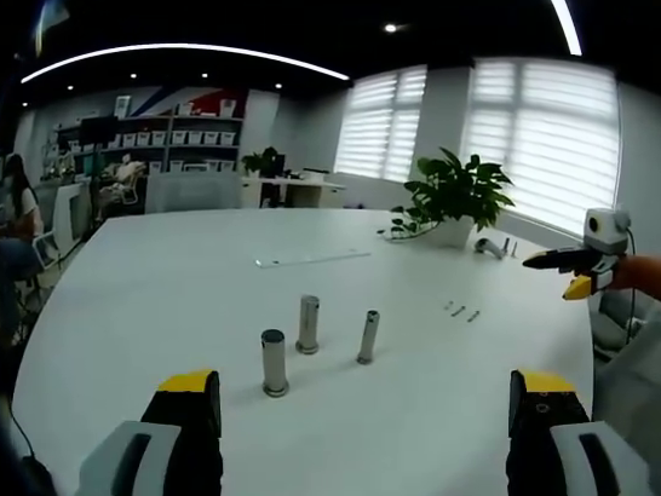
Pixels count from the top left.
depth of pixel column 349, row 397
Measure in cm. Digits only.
21.0
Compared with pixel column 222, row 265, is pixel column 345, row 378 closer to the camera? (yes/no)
Yes
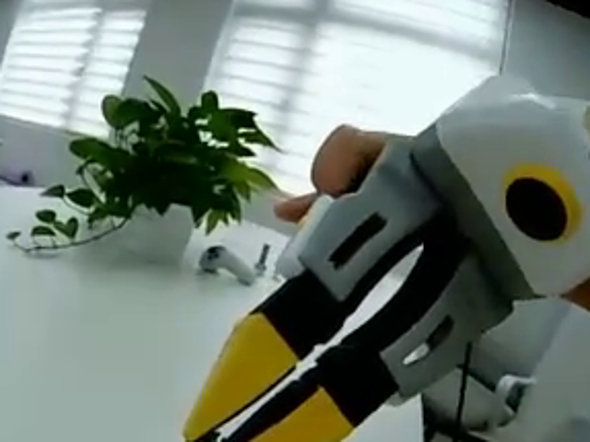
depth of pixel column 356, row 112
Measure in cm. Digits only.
242.8
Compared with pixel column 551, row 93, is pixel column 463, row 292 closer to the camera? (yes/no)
Yes
